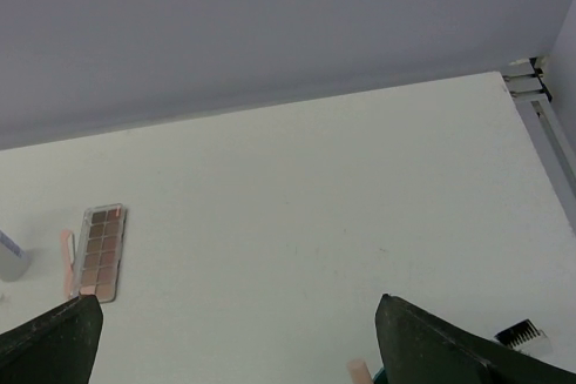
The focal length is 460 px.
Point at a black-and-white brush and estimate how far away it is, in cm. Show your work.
Pixel: (524, 338)
Edges: (510, 328), (542, 355)
Size in pixels = √((542 - 510)² + (355 - 328)²) = 42 px
Real size ≈ 2.5 cm
Distance = focal length · real size / size in pixels = 460 · 2.5 / 42 = 27.4 cm
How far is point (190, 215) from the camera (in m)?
0.550
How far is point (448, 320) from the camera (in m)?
0.419
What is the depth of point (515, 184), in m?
0.478
